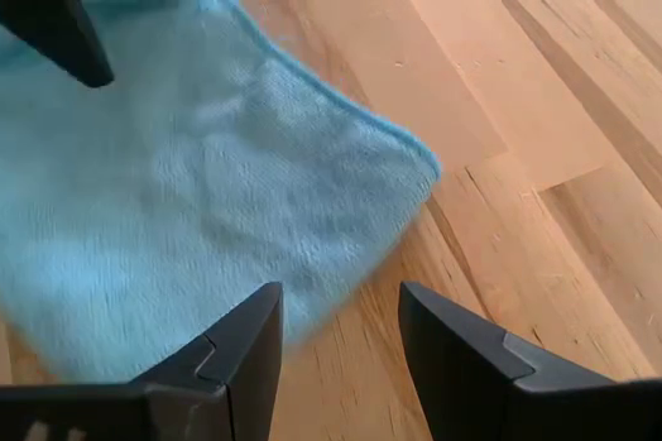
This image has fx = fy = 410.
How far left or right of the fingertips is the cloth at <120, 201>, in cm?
Left 9.1 cm
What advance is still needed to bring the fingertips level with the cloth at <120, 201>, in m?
Around 0.075 m
